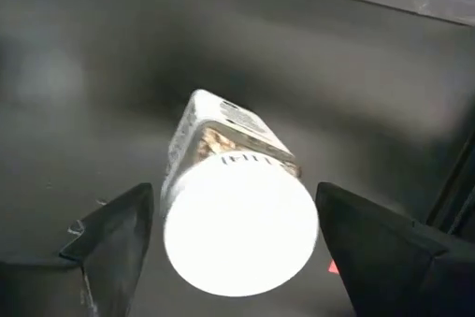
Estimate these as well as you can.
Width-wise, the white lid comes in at 47 mm.
